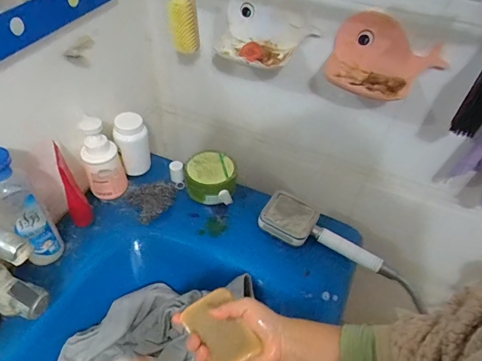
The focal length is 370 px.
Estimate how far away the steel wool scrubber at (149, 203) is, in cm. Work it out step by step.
Opposite edges: (137, 216), (175, 187)
Real span ≈ 9.4 cm
Span in the image = √((175 - 137)² + (216 - 187)²) = 48 px
Depth = focal length · real span / span in the image = 370 · 9.4 / 48 = 72.5 cm
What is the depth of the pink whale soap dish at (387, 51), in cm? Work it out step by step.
Opposite edges: (342, 23), (445, 69)
Real span ≈ 16.8 cm
Span in the image = √((445 - 342)² + (69 - 23)²) = 113 px
Depth = focal length · real span / span in the image = 370 · 16.8 / 113 = 55.0 cm
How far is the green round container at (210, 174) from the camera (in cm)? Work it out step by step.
Opposite edges: (210, 150), (210, 205)
Real span ≈ 11.1 cm
Span in the image = 205 - 150 = 55 px
Depth = focal length · real span / span in the image = 370 · 11.1 / 55 = 74.7 cm
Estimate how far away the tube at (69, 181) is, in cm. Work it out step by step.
Opposite edges: (52, 143), (92, 222)
Real span ≈ 15.5 cm
Span in the image = √((92 - 52)² + (222 - 143)²) = 89 px
Depth = focal length · real span / span in the image = 370 · 15.5 / 89 = 64.4 cm
